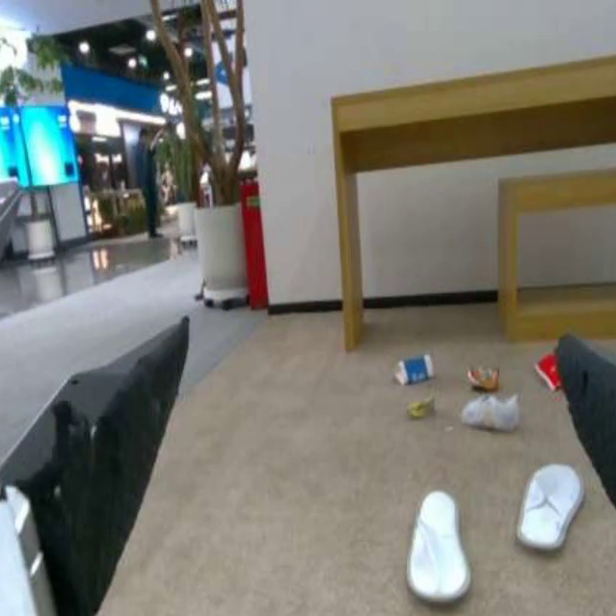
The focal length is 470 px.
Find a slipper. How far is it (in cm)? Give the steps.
Position in the image: (439, 570)
Endpoints: (412, 546), (461, 546)
Span in the image = 461 − 412 = 49 px
Real span ≈ 8.0 cm
Depth = focal length × real span / span in the image = 470 × 8.0 / 49 = 76.7 cm
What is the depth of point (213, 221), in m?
2.594
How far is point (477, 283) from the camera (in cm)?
225.2
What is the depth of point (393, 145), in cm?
192.4
